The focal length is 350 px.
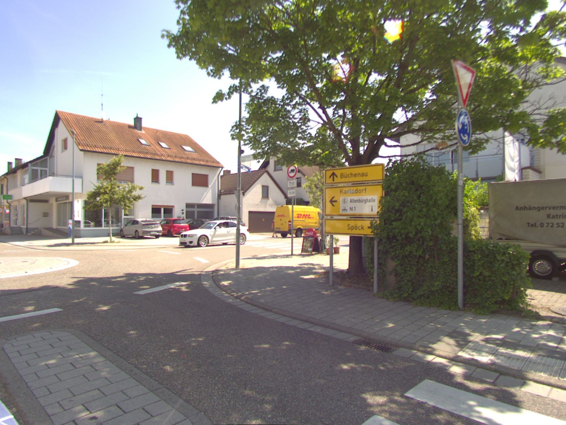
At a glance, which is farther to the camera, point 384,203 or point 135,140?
point 135,140

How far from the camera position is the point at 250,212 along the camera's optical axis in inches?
1335

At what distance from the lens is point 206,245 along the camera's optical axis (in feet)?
60.8

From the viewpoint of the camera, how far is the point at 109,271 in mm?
10126

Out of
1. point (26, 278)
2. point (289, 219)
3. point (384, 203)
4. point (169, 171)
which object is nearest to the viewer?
point (384, 203)

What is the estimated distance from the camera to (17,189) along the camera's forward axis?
3753 cm

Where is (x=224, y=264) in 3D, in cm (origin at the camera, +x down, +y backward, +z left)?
(182, -1253, 211)

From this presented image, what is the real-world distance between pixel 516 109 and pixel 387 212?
289 centimetres

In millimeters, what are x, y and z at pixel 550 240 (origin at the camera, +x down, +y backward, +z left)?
(640, -8733, -6211)

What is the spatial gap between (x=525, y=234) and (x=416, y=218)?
4419 mm

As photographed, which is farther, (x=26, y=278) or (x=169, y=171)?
(x=169, y=171)

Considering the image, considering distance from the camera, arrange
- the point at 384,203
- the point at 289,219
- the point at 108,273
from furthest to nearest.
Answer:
1. the point at 289,219
2. the point at 108,273
3. the point at 384,203

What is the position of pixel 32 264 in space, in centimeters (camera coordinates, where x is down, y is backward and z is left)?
(160, -1068, 798)

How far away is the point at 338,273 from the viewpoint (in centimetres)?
991

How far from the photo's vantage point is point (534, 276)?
5.84m

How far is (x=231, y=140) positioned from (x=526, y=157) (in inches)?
592

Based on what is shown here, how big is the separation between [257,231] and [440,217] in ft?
94.9

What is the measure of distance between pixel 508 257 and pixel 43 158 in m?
39.9

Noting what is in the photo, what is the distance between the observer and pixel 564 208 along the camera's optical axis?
28.2 feet

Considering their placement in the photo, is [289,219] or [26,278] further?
[289,219]

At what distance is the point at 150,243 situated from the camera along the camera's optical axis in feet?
79.0

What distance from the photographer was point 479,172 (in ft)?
63.4

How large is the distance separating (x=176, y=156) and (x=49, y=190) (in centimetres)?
1154
